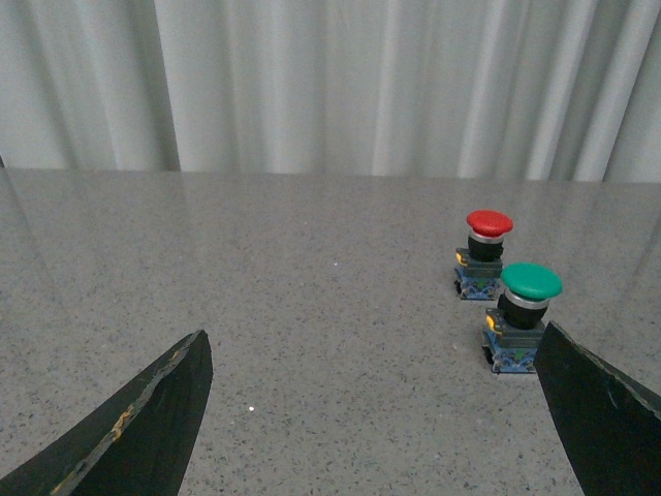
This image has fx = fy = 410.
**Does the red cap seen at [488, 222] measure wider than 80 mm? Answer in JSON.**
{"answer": false}

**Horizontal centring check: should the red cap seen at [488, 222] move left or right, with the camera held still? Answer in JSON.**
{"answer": "left"}

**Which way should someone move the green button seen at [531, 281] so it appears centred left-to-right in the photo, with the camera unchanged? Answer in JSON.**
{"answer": "left"}

